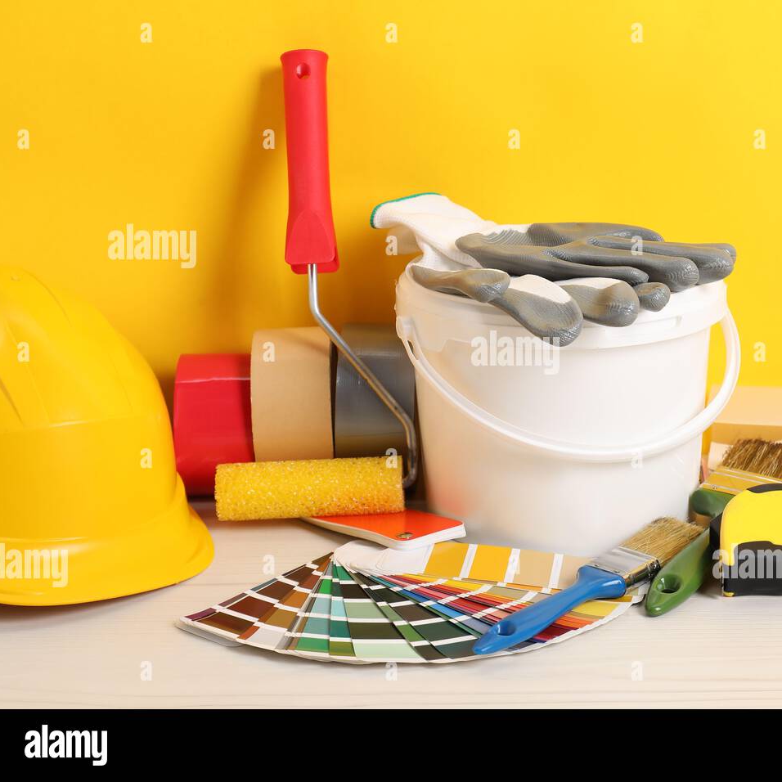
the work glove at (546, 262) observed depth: 35.1 inches.
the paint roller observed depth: 38.4 inches.
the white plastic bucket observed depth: 35.0 inches.
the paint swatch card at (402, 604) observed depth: 34.0 inches.
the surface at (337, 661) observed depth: 32.0 inches.
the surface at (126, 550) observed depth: 34.5 inches.
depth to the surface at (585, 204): 41.9 inches.
